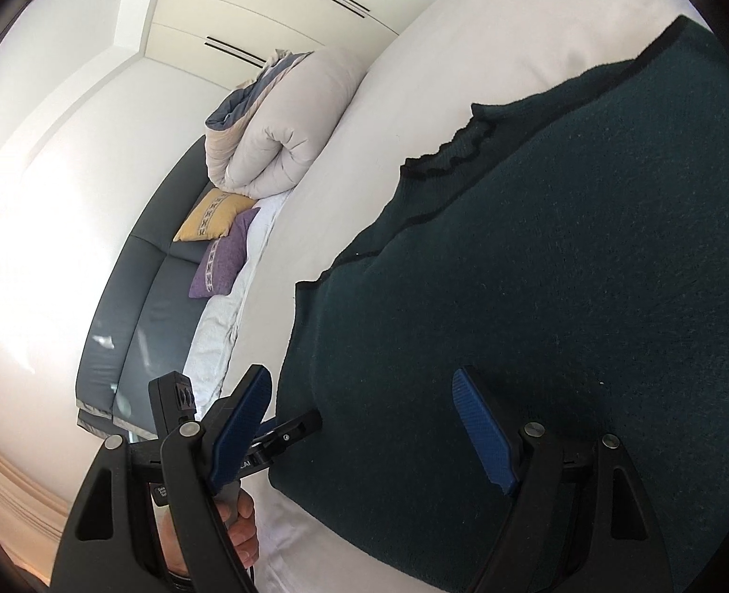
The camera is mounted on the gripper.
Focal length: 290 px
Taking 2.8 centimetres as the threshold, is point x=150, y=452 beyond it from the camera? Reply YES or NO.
YES
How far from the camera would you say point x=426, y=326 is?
~15.9 centimetres
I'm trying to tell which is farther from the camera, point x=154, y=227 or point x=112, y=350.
Point x=154, y=227
